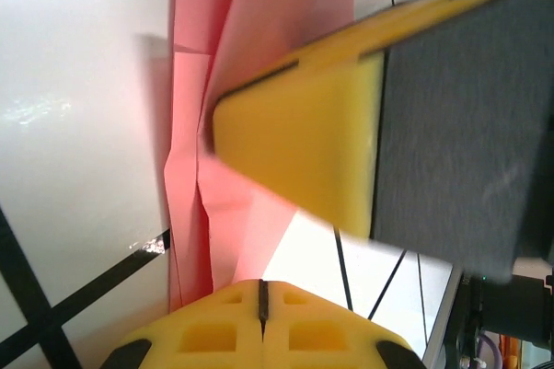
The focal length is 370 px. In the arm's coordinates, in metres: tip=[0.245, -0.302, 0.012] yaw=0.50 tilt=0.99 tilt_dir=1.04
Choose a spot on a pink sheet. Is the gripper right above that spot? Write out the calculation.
Pink sheet: at (252, 1)
Where the gripper would land: (238, 292)
Error right in the picture ≈ 0.002 m
Error up in the picture ≈ 0.079 m
Picture right, in the arm's axes = (cos(yaw), sin(yaw)) = (cos(0.50), sin(0.50)) = (0.878, 0.479)
Picture up, in the arm's axes = (-sin(yaw), cos(yaw)) = (-0.479, 0.878)
Move = error right * picture right + error up * picture up = 0.002 * (0.878, 0.479) + 0.079 * (-0.479, 0.878) = (-0.036, 0.070) m
Target = tip + move = (0.245, -0.302) + (-0.036, 0.070) = (0.209, -0.232) m
Length of the move = sqrt((-0.036)^2 + 0.070^2) = 0.079 m
Lined up (within 0.02 m)? 0.079 >= 0.02, so no
